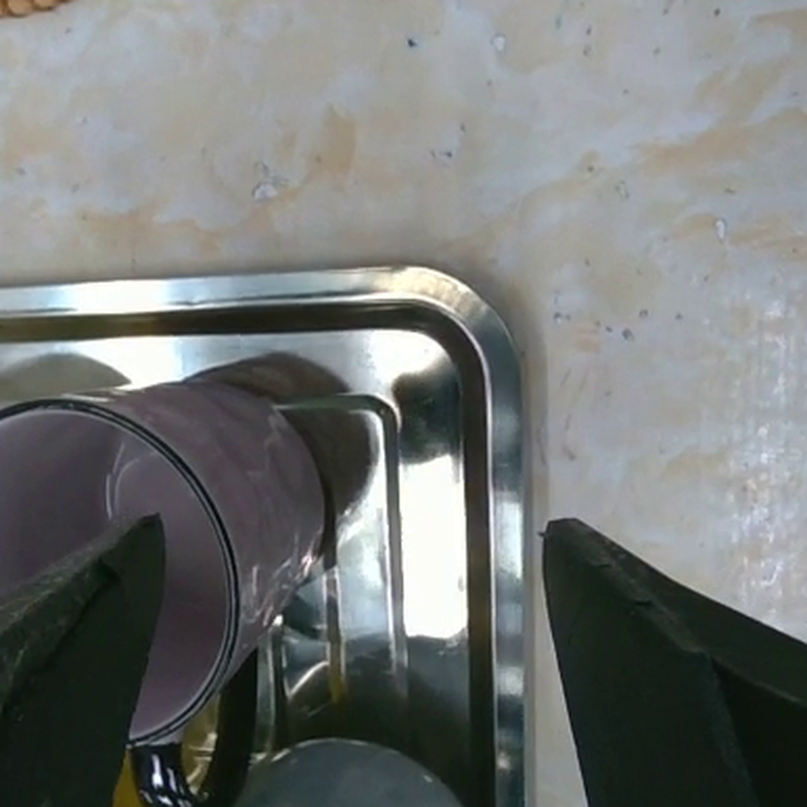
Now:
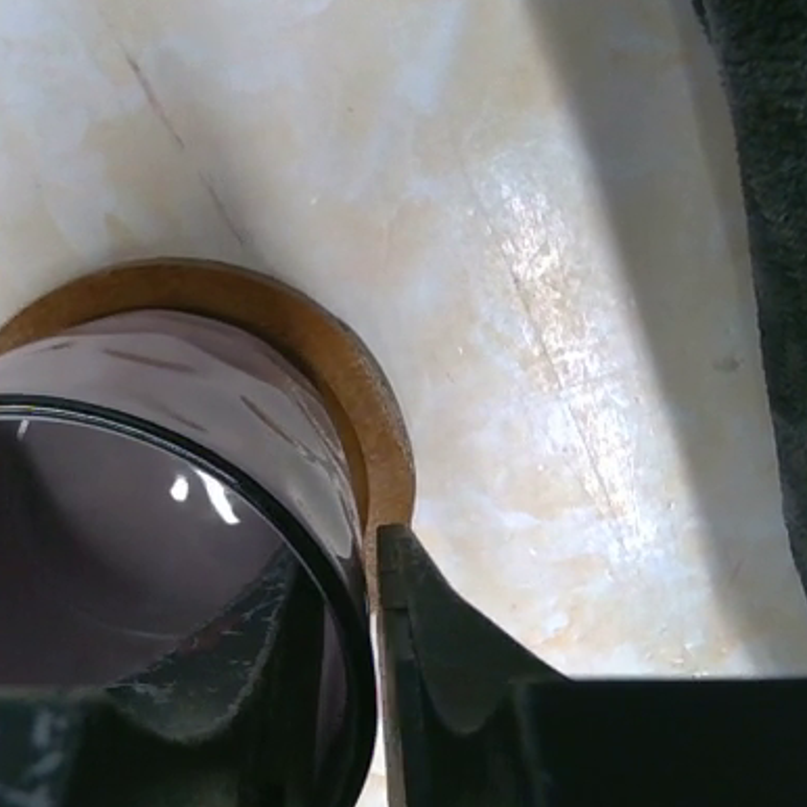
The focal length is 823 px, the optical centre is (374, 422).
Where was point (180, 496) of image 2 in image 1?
out of view
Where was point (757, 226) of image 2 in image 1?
out of view
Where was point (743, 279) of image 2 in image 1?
out of view
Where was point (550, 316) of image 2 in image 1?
out of view
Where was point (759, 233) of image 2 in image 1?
out of view
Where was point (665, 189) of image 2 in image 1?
out of view
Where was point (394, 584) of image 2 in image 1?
on the gripper
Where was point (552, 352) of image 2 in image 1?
out of view
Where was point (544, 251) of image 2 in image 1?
out of view
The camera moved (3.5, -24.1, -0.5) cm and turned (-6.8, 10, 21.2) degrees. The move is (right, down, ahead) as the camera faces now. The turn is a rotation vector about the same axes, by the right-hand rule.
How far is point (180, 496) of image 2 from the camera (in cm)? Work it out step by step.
Same point in image 1: out of view, so can't triangulate
Depth by eye ≈ 19.2 cm
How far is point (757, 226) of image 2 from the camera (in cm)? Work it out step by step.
Same point in image 1: out of view, so can't triangulate
Depth by eye ≈ 14.5 cm
